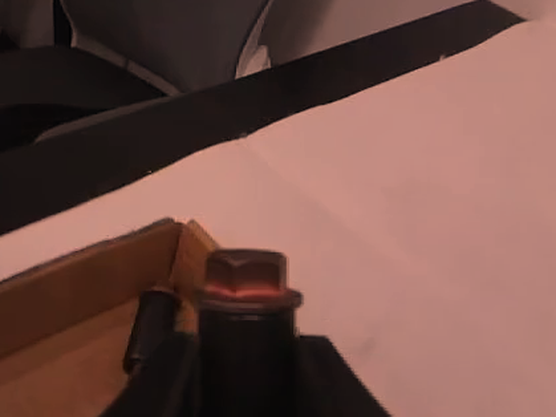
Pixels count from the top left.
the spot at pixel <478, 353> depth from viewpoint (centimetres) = 33.5
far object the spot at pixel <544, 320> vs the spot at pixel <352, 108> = spot at pixel <352, 108>
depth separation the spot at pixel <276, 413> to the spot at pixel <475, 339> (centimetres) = 23.5
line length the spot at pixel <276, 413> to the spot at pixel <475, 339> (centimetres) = 25.8
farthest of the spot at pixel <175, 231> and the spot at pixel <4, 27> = spot at pixel <4, 27>
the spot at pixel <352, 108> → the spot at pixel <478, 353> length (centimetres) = 21.4
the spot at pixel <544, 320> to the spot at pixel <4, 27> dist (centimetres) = 158.9
